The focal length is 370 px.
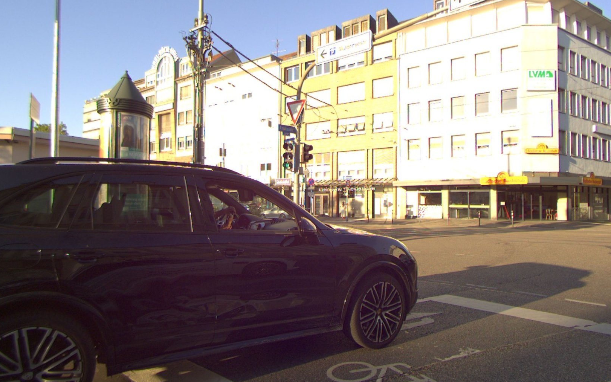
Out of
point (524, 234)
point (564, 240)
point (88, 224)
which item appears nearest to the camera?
point (88, 224)

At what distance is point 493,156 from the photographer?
29.3 meters

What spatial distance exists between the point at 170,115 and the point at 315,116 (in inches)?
904

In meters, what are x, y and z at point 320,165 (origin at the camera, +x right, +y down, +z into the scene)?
(1.49, -2.50, 38.15)

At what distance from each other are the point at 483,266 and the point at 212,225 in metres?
6.32

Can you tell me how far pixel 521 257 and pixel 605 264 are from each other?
5.15 feet

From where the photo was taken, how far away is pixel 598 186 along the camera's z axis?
32555 mm

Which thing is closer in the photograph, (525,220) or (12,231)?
(12,231)

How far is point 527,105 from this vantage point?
28231mm

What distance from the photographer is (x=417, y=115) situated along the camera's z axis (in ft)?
107

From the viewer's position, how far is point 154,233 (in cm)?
266

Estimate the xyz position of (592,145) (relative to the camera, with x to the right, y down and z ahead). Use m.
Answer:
(23.99, -3.67, 32.10)

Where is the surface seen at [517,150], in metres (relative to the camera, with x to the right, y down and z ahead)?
(15.78, -2.95, 28.39)

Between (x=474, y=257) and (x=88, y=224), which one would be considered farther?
(x=474, y=257)

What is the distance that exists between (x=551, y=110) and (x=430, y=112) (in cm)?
1112

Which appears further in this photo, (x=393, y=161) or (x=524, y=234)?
(x=393, y=161)

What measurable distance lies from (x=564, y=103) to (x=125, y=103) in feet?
103

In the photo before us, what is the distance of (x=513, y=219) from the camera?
2689 cm

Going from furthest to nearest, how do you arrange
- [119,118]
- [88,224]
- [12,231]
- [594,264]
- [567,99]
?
[567,99] > [119,118] > [594,264] > [88,224] > [12,231]

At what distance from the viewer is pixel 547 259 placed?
358 inches

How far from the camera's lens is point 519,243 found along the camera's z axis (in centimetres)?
1223

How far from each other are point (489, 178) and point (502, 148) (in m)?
3.01

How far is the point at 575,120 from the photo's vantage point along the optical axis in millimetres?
30336
